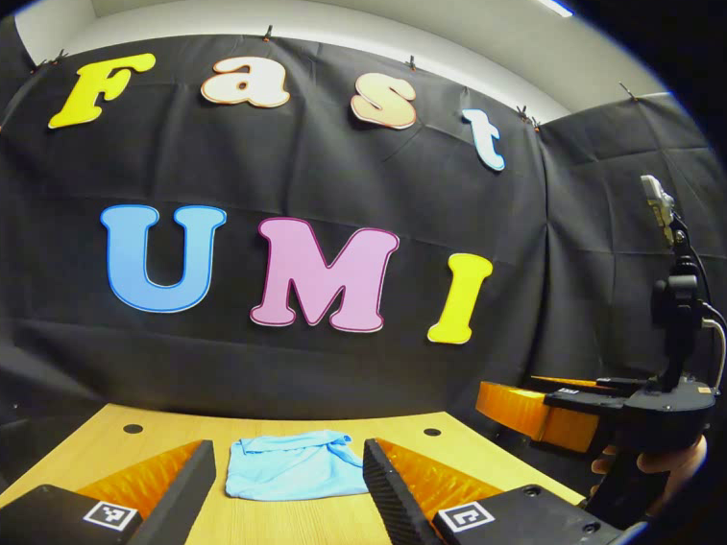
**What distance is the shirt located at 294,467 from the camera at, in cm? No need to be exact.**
about 51 cm

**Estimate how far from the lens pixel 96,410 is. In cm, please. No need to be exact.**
about 55 cm

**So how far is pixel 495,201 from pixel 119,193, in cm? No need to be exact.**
about 112 cm

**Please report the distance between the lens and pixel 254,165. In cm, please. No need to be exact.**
about 70 cm

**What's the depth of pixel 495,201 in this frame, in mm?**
about 962 mm

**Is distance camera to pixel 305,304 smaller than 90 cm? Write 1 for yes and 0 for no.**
1

